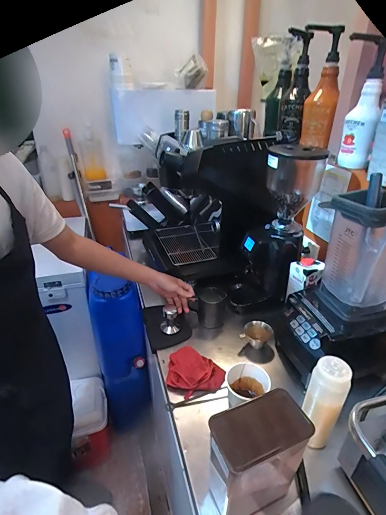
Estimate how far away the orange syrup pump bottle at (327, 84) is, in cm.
95.8
